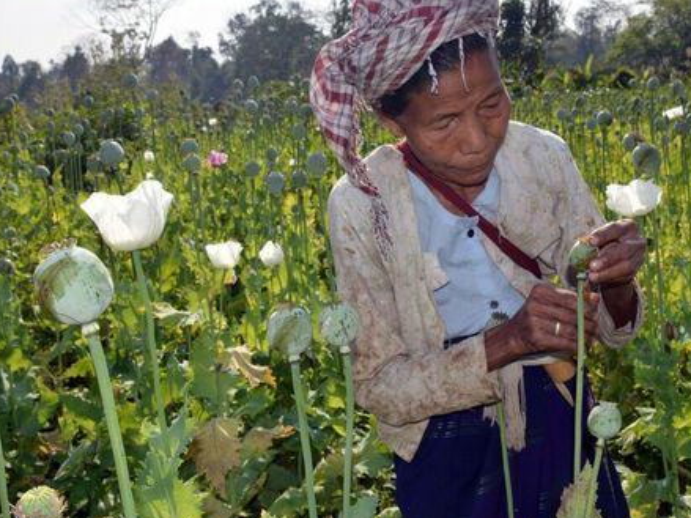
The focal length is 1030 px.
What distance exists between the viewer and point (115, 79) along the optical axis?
33.1ft

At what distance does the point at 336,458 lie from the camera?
7.49 feet

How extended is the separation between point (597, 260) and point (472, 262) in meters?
0.35

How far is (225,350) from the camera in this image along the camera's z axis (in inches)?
90.9

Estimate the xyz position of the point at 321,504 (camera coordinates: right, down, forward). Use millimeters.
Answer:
(-54, 566, 2380)

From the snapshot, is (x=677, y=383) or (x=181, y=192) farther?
(x=181, y=192)

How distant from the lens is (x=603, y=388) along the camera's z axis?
2.77 m

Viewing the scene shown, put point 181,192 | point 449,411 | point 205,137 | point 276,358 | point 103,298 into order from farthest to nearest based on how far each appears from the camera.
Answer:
point 205,137 > point 181,192 > point 276,358 > point 449,411 > point 103,298

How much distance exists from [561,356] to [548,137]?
38cm

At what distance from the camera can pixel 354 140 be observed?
164 centimetres

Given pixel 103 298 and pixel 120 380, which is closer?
pixel 103 298

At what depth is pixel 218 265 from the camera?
2568 millimetres

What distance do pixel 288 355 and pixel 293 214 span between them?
10.7ft

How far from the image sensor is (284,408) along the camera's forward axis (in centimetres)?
282

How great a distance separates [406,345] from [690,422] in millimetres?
524

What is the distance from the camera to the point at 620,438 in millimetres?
2357

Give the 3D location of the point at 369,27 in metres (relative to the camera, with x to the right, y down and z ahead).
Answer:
(0.04, -0.35, 1.57)

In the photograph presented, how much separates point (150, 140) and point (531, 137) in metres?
5.80

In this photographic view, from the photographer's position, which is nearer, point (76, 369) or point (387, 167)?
point (387, 167)

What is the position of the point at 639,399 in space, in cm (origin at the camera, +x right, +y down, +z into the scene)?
(80, 38, 277)

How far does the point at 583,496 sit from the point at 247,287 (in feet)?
7.72

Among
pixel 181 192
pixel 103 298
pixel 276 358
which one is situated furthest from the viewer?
pixel 181 192

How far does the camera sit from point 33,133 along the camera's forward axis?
7.48 metres
